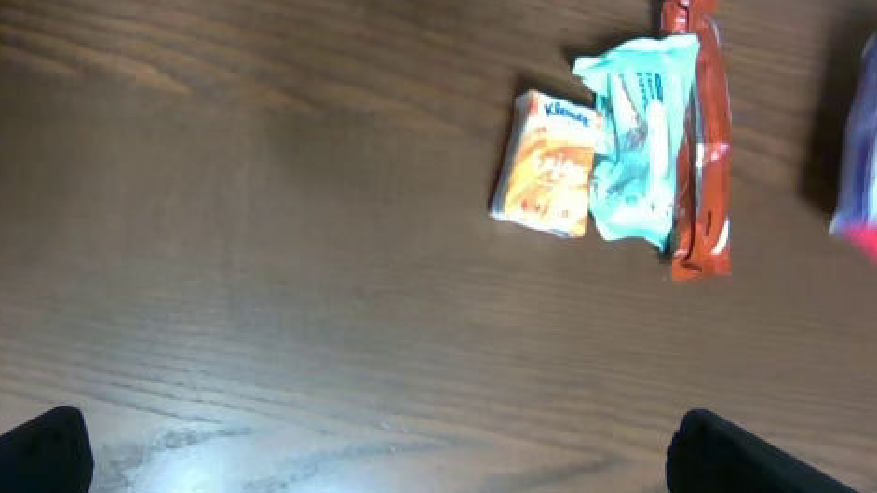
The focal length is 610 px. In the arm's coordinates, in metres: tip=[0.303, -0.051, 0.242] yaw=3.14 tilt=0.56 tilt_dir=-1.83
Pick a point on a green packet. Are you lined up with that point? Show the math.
Green packet: at (641, 77)
Where the gripper would land: (304, 326)
Offset right in the image ~ 0.181 m
Offset up in the image ~ 0.140 m
Image right, in the arm's axes = (cos(yaw), sin(yaw)) = (cos(3.14), sin(3.14)) = (-1.000, 0.002)
Image up, in the arm's axes = (-sin(yaw), cos(yaw)) = (-0.002, -1.000)
Move = offset right * image right + offset up * image up = 0.181 * (-1.000, 0.002) + 0.140 * (-0.002, -1.000) = (-0.181, -0.140) m
New position = tip + move = (0.303, -0.051) + (-0.181, -0.140) = (0.122, -0.191) m
Distance to move = sqrt((-0.181)**2 + (-0.140)**2) = 0.229 m
Lined up (within 0.02 m)? 0.229 >= 0.02, so no
